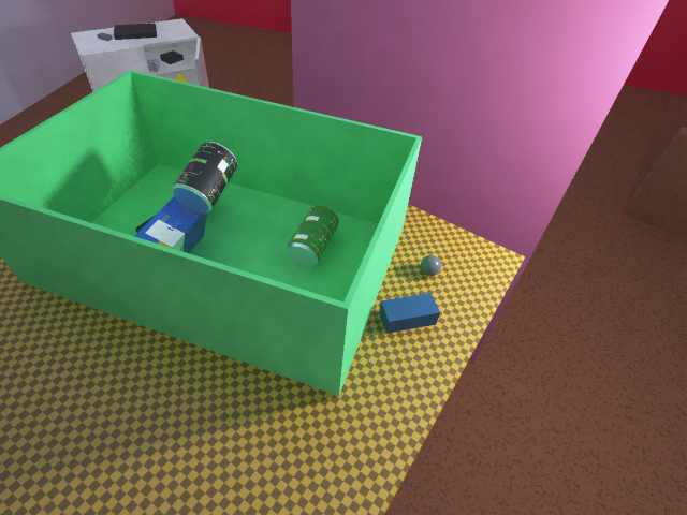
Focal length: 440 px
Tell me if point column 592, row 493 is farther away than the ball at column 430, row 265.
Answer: yes
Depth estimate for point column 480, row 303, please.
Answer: 79.5 cm or so.
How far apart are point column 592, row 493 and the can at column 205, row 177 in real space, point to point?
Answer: About 157.4 cm apart.
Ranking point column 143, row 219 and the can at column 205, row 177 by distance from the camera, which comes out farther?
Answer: Point column 143, row 219 is further.
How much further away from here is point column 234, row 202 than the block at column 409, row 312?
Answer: Approximately 21.8 cm.
